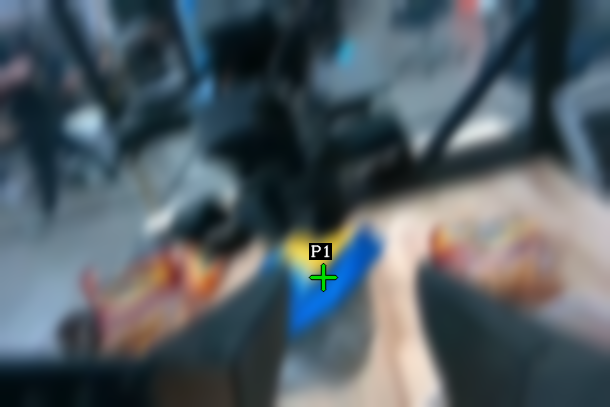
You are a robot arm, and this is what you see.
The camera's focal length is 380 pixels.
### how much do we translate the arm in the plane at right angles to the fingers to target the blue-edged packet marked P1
left 0.9 centimeters, down 3.0 centimeters

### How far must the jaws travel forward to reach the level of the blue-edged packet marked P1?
5.2 centimeters

